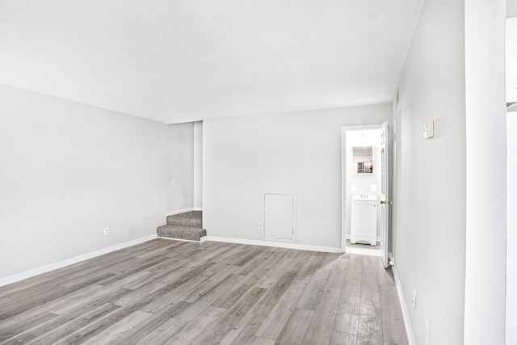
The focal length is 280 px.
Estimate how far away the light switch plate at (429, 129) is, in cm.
150.9
